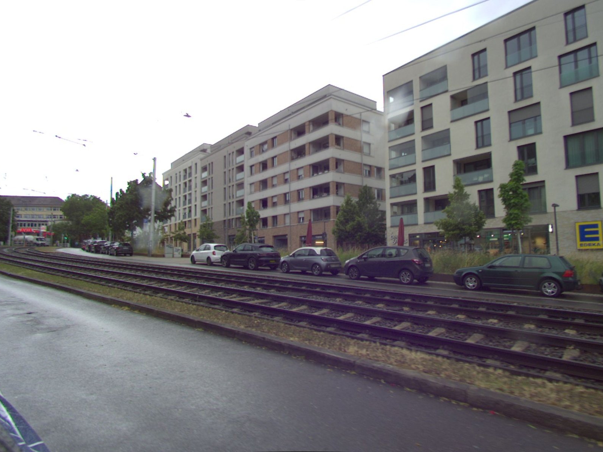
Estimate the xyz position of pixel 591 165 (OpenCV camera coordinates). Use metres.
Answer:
(19.25, -3.89, 24.88)

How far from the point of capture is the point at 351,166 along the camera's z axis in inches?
1866

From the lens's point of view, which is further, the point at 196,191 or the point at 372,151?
the point at 196,191

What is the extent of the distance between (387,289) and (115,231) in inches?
1995

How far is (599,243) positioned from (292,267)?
2013 centimetres

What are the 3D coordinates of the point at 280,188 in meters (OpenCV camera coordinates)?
(-2.98, -5.21, 53.65)

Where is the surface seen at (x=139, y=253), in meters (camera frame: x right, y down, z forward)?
(-18.49, 3.05, 42.92)

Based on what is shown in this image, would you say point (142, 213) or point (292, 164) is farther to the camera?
point (292, 164)

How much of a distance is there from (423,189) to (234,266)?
20.1 meters

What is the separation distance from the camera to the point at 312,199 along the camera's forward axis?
4889 cm

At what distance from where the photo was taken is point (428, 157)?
34.6 meters

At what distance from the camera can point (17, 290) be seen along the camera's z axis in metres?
11.0

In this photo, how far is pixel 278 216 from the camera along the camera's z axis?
2120 inches

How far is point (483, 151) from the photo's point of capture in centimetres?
3067

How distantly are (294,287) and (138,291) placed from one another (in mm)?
5112

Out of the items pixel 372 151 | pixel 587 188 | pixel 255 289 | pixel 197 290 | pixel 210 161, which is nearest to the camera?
pixel 197 290

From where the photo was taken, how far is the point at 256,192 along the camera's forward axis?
59.0 meters

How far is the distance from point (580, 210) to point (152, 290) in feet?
89.9

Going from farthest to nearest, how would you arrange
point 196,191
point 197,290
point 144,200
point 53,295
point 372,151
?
point 196,191 > point 372,151 > point 144,200 > point 197,290 > point 53,295

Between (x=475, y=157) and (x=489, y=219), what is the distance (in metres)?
5.63

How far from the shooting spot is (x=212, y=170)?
72.3 meters

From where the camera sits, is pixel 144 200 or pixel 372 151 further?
pixel 372 151

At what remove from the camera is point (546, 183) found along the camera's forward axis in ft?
88.3
